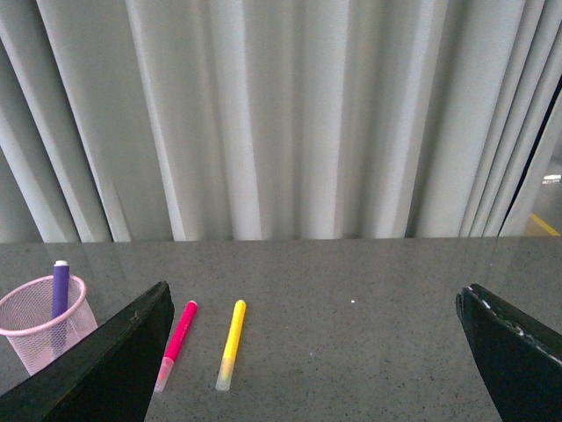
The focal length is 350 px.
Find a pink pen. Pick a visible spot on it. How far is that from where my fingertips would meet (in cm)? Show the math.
Where the fingertips would meet: at (308, 293), depth ≈ 10.0 cm
Pink pen: at (177, 338), depth ≈ 44.3 cm
Forward = object depth − fingertip depth = 44.3 − 10.0 = 34.3 cm
Right of the fingertips ≈ -14.0 cm
Down from the fingertips ≈ 13.4 cm
Straight-line distance = √(forward² + right² + down²) = √(34.3² + (-14.0)² + 13.4²) = 39.4 cm
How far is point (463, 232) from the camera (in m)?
0.664
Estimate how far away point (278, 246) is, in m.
0.651
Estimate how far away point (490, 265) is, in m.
0.583
